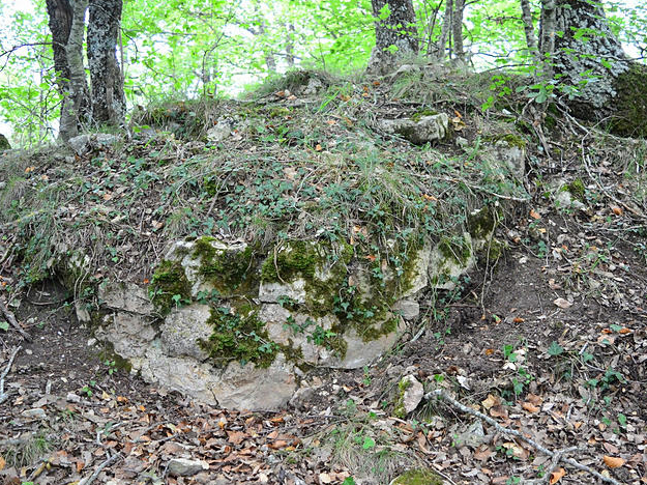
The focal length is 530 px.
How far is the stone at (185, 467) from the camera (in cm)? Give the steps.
Edges: (166, 468), (209, 465)
Actual size ≈ 31.8 cm
Apparent size = sqrt((209 - 166)^2 + (468 - 465)^2) = 43 px
Distance = focal length * actual size / apparent size = 530 * 31.8 / 43 = 392.0 cm
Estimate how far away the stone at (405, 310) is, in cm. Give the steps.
Edges: (394, 309), (419, 309)
Actual size ≈ 24.8 cm
Apparent size = 419 - 394 = 25 px
Distance = focal length * actual size / apparent size = 530 * 24.8 / 25 = 525.8 cm
